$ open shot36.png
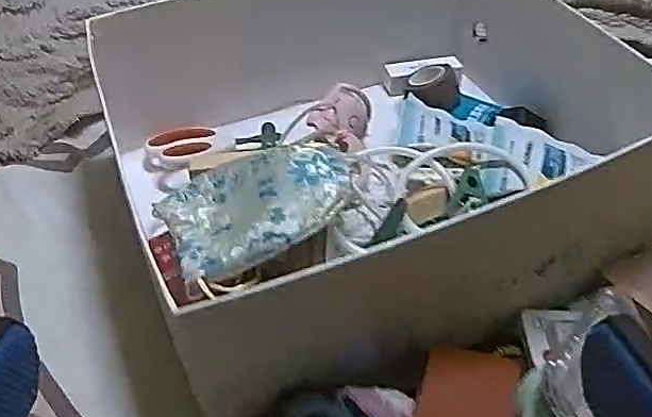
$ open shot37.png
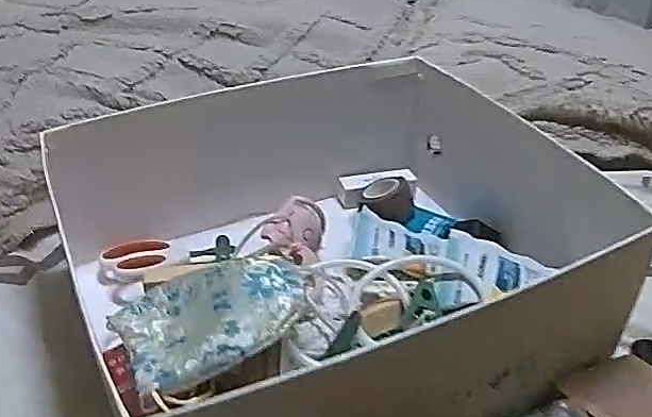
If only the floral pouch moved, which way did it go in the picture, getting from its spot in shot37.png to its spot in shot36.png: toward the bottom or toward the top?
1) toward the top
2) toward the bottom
1)
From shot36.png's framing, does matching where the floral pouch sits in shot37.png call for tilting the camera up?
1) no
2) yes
2)
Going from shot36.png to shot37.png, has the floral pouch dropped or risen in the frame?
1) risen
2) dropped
2)
